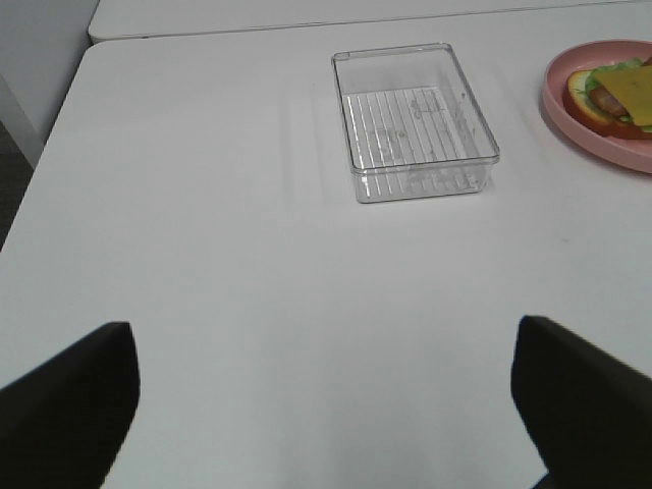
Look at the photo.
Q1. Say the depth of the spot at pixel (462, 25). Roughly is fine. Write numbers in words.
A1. six hundred eighty millimetres

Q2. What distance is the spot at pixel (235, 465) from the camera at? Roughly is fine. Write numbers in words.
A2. three hundred thirty-four millimetres

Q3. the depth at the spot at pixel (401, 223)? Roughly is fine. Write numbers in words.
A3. four hundred sixty-three millimetres

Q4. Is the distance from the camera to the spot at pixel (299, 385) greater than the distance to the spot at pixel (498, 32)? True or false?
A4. false

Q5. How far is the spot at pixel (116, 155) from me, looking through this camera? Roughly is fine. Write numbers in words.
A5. five hundred thirty-five millimetres

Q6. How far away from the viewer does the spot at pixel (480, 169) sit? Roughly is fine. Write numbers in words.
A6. four hundred sixty-one millimetres

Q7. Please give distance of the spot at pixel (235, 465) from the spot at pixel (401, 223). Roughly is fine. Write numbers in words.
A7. two hundred forty-two millimetres

